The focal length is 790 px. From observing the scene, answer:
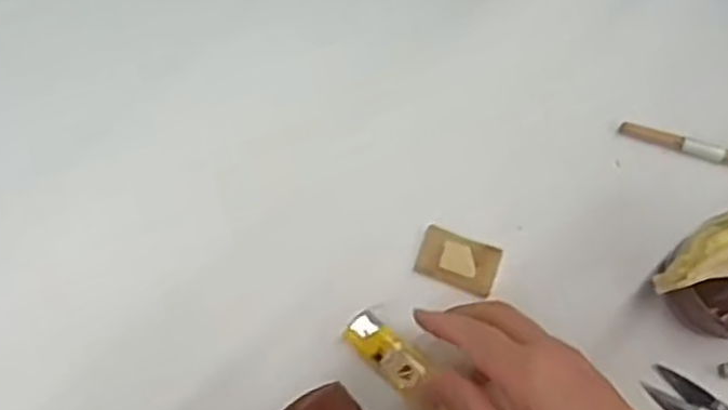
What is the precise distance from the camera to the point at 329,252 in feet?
1.768

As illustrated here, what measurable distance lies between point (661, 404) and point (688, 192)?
0.431ft

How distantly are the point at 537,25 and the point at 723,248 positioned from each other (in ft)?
0.663

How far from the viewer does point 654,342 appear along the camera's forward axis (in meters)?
0.485

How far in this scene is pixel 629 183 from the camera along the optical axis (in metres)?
0.512

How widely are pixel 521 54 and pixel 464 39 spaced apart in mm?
39

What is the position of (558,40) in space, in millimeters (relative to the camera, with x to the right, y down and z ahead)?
(133, -113, 546)

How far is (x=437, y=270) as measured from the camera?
48.4cm

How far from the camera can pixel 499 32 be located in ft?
1.785

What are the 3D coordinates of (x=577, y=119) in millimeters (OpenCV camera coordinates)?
(138, -56, 522)

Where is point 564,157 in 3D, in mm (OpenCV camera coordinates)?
(129, -32, 521)

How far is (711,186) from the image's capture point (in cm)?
51.0

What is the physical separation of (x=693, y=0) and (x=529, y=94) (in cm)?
13.6

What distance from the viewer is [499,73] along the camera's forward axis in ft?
1.760

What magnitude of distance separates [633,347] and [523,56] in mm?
198

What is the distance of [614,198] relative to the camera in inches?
20.22

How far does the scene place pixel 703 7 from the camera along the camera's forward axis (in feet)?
1.802
